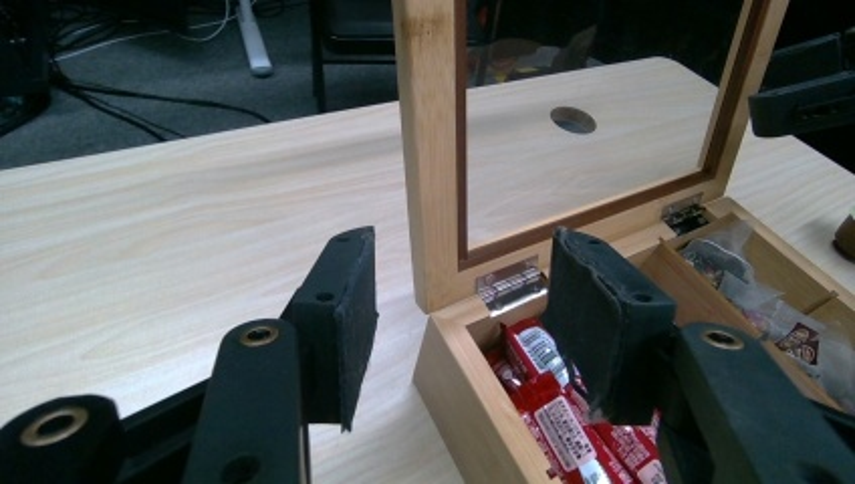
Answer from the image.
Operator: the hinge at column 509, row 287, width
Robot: about 1.9 centimetres
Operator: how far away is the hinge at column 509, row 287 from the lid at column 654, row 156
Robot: about 11.8 centimetres
